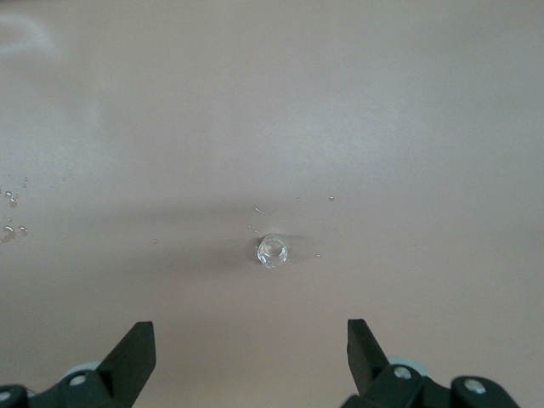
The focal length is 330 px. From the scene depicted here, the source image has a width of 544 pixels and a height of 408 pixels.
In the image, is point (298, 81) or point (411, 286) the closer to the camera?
point (298, 81)

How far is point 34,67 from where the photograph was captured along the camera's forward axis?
591 mm

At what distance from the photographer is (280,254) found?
627mm

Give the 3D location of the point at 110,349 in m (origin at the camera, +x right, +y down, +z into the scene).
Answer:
(-0.326, 0.289, 0.652)

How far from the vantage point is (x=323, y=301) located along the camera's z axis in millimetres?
636

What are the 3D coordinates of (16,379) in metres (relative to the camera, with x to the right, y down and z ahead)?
(-0.521, 0.353, 0.662)

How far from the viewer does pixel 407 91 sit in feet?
1.943

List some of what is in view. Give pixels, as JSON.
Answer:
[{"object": "glass", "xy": [273, 251]}]

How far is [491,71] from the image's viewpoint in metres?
0.588

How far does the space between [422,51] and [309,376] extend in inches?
25.63

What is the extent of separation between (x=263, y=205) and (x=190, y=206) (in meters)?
0.137

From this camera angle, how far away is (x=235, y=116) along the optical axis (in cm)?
59.9

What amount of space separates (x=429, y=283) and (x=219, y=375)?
0.452 metres

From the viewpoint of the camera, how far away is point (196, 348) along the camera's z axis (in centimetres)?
65.0

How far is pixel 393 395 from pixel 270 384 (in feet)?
2.100

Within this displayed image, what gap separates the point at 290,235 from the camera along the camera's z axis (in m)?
0.622

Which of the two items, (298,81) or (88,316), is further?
(88,316)
